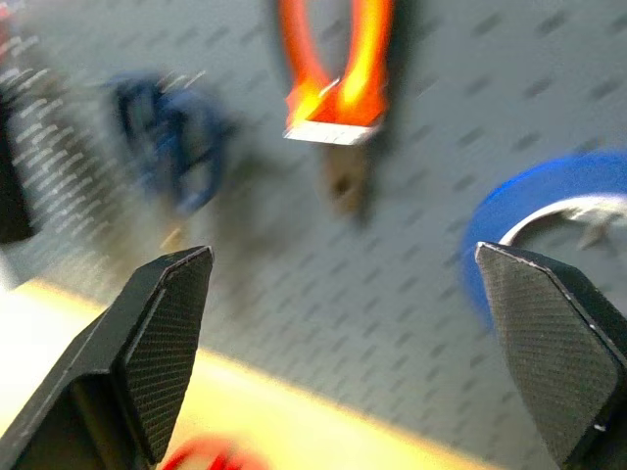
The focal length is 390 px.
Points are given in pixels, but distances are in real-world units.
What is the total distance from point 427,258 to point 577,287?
6.76 inches

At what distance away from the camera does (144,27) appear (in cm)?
25.5

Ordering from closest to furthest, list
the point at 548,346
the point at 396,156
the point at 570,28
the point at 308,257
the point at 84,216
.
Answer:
the point at 548,346
the point at 570,28
the point at 396,156
the point at 308,257
the point at 84,216

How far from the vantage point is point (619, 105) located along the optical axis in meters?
0.163

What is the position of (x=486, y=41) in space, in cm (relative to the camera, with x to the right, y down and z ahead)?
(8.1, -8.7, 17.3)

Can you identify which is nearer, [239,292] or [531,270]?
[531,270]

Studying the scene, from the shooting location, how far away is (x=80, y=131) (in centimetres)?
33.5

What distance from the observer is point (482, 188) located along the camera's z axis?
0.203 meters

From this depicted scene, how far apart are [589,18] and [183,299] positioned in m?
0.189

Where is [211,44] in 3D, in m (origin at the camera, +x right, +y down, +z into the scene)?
(-0.059, -0.116, 0.236)

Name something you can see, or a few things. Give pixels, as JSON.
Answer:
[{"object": "pliers", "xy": [364, 96]}]

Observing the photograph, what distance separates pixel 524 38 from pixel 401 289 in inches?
6.36

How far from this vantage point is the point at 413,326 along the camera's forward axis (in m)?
0.280

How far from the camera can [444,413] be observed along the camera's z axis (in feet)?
1.029

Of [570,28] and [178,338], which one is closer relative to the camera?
[178,338]

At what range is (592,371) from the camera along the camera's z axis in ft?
0.206

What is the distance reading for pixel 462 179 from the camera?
0.206 meters

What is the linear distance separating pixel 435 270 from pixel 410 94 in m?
0.110
